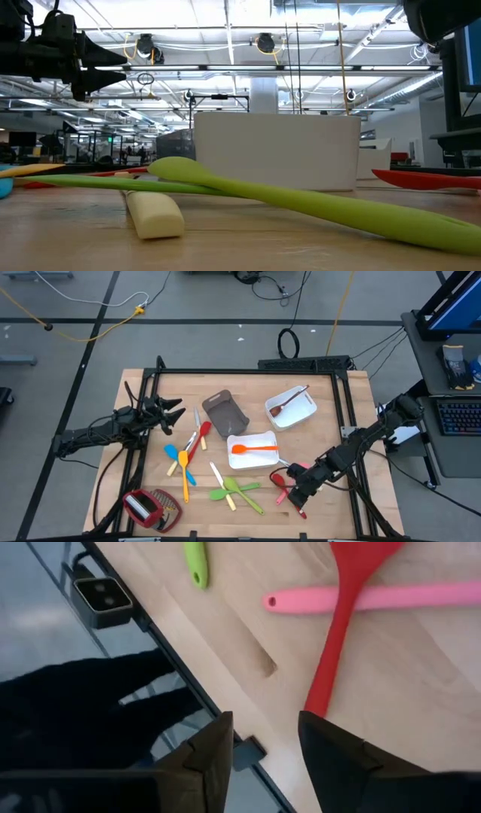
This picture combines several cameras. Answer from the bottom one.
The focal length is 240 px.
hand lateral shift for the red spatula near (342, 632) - 50mm to the right
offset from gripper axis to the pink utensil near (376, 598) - 67mm to the right, then 50mm up
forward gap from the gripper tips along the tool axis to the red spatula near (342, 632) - 50mm
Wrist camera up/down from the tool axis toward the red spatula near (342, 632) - up
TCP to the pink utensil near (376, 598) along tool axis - 50mm
